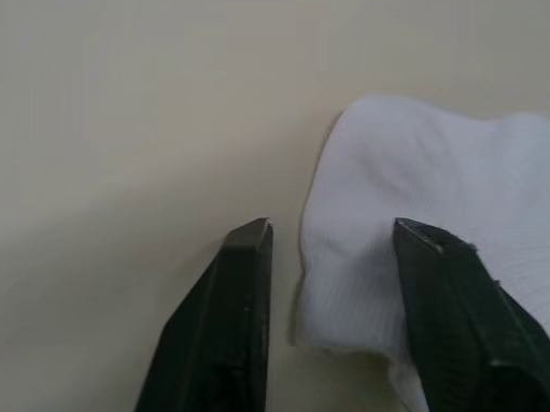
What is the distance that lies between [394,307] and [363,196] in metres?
0.028

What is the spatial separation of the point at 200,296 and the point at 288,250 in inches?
1.34

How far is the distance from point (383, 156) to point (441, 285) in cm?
4.8

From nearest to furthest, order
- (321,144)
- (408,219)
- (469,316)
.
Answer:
1. (469,316)
2. (408,219)
3. (321,144)

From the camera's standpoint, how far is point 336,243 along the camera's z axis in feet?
0.320

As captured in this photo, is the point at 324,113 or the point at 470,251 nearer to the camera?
the point at 470,251

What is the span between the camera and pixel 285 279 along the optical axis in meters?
0.099

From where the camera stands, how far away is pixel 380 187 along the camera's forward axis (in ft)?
0.351

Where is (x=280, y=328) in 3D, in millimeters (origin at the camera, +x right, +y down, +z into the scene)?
(1, 29, 101)

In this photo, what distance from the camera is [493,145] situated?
121mm

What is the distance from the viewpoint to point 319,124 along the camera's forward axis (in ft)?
0.417

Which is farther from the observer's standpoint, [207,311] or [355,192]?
[355,192]

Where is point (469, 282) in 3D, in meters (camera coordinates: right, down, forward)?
(0.031, 0.012, 0.067)

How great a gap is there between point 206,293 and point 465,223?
0.075m

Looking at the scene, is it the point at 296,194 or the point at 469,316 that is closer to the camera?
the point at 469,316

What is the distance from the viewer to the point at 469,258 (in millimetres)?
71

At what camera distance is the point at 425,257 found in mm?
78

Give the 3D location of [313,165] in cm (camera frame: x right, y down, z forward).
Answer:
(1.1, -1.2, 12.2)

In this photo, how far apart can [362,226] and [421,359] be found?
0.034 m

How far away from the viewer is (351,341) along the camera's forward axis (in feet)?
0.297

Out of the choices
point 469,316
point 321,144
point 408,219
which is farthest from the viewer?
point 321,144

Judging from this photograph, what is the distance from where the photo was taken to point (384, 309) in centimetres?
9.4

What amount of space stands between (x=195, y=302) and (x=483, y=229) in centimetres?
8.3
